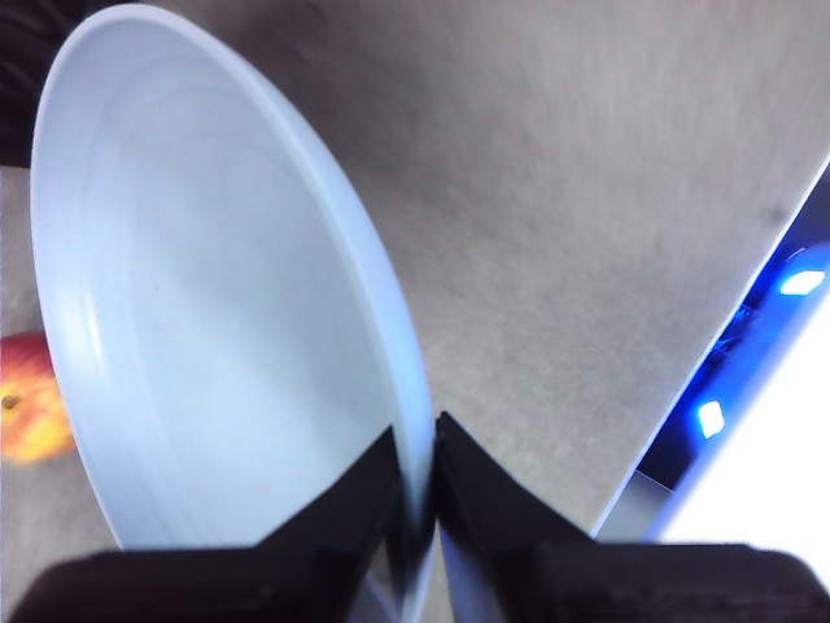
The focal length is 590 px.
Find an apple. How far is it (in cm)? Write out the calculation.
Position in the image: (35, 434)
Opposite edges: (10, 336), (40, 459)
Apparent size = sqrt((40 - 10)**2 + (459 - 336)**2) = 127 px
Actual size ~ 7.3 cm
Distance from the camera = focal length * actual size / apparent size = 590 * 7.3 / 127 = 33.9 cm
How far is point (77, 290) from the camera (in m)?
0.217
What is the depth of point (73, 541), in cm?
41.4
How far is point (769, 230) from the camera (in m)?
0.275
